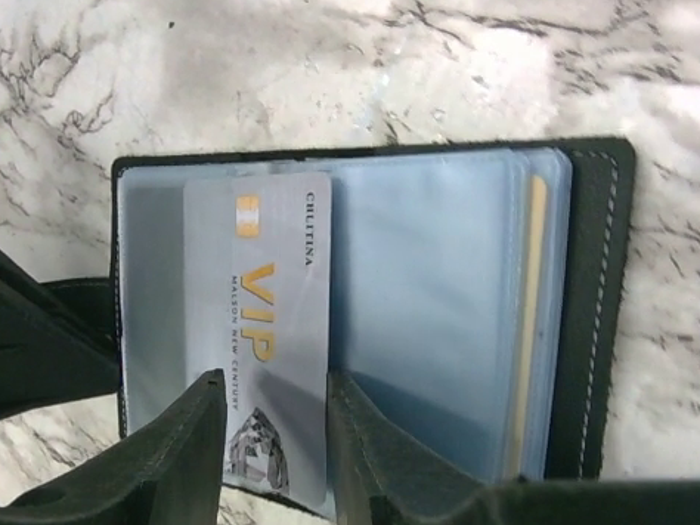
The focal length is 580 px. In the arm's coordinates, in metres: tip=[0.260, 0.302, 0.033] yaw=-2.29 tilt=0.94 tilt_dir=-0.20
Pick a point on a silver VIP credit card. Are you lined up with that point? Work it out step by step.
Silver VIP credit card: pixel (256, 231)
Spot straight below the gripper: (290, 381)
Error right in the image ≈ -0.009 m
Error up in the image ≈ 0.040 m
Image right, in the arm's axes = (cos(yaw), sin(yaw)) = (cos(-2.29), sin(-2.29)) = (-0.659, -0.752)
Image up, in the arm's axes = (-sin(yaw), cos(yaw)) = (0.752, -0.659)
Move = error right * image right + error up * image up = -0.009 * (-0.659, -0.752) + 0.040 * (0.752, -0.659) = (0.036, -0.020) m
New position = tip + move = (0.260, 0.302) + (0.036, -0.020) = (0.296, 0.282) m
Length of the move = sqrt(0.036^2 + (-0.020)^2) = 0.041 m
Lined up (within 0.02 m)? 0.041 >= 0.02, so no
